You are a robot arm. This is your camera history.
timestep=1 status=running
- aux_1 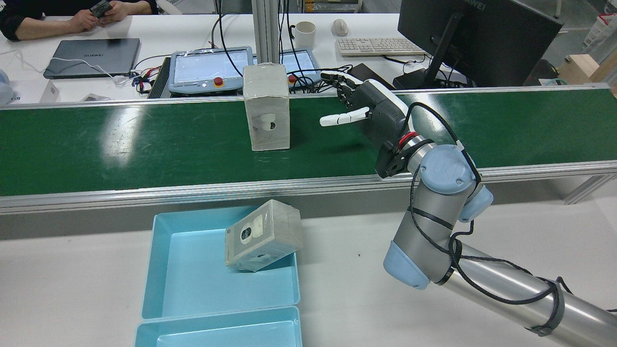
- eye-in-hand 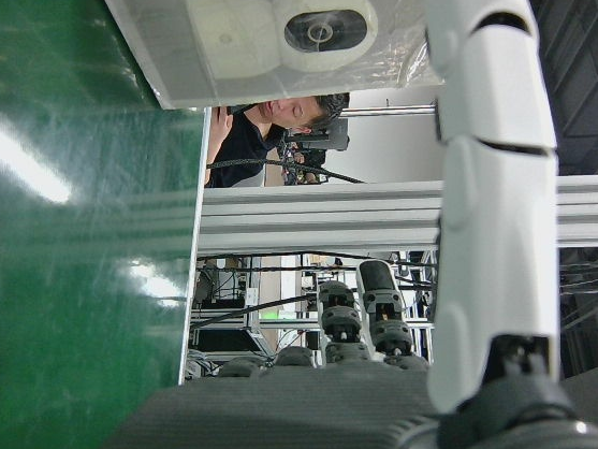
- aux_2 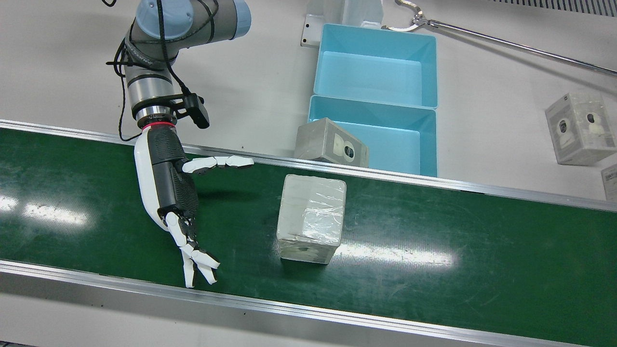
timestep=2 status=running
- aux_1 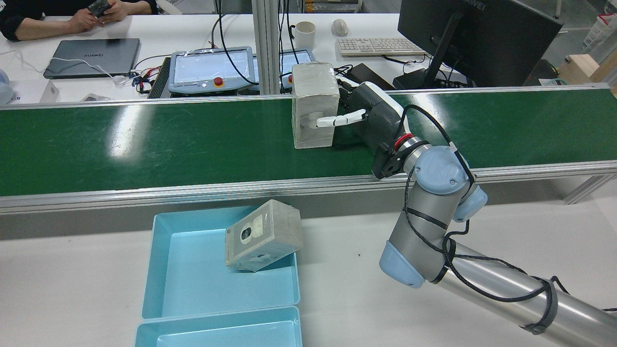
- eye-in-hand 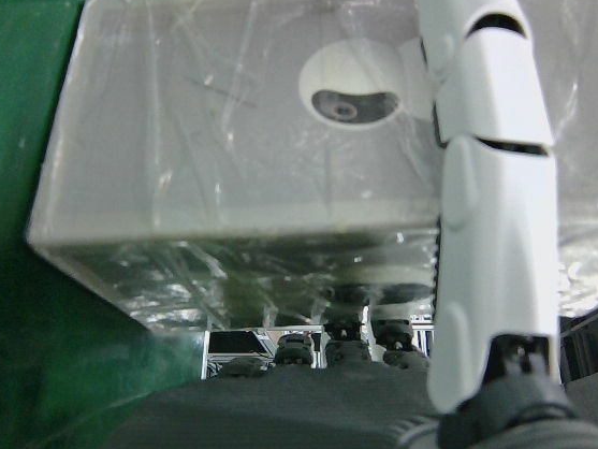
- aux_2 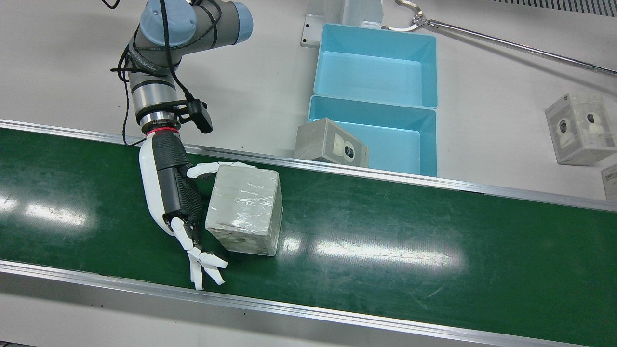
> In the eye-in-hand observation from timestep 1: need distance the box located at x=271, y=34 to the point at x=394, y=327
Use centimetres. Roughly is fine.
Approximately 14 centimeters
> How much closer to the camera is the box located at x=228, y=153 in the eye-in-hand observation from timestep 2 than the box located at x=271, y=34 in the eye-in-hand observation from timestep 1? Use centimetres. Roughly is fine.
13 centimeters
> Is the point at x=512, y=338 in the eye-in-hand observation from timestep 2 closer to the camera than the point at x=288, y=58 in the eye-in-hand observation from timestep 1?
Yes
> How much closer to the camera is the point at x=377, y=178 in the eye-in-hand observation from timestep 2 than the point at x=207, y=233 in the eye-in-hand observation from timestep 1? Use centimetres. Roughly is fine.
34 centimeters
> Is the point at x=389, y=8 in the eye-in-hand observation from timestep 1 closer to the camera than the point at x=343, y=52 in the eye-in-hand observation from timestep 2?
No
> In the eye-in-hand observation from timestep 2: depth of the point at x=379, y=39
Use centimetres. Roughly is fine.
Approximately 11 centimeters
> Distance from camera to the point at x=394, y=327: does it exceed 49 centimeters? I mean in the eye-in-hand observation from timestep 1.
No
